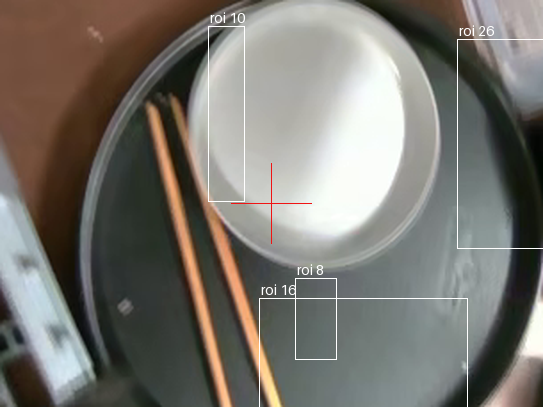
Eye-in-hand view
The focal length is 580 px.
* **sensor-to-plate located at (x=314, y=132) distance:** 41.5 cm
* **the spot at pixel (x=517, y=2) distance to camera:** 41.0 cm
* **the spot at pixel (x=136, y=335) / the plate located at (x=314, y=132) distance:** 18.1 cm
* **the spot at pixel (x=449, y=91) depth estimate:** 45.1 cm
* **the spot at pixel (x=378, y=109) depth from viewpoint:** 43.0 cm
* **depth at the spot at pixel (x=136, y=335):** 38.2 cm
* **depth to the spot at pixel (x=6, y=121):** 35.9 cm
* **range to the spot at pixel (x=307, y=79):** 41.2 cm
